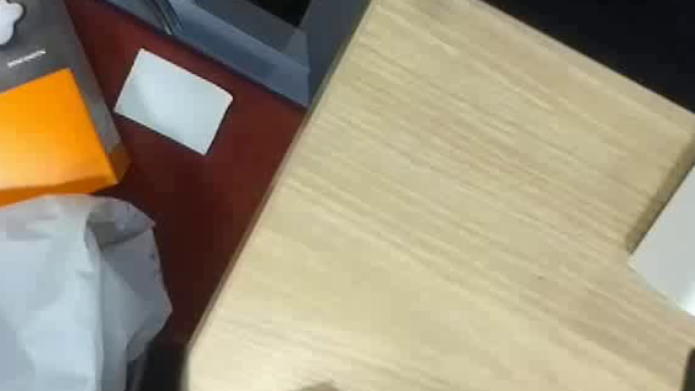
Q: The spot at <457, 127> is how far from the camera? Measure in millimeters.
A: 457
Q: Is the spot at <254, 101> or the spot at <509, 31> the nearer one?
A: spot at <509, 31>
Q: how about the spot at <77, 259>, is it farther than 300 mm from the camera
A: Yes.
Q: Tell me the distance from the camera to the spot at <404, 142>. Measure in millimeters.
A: 457
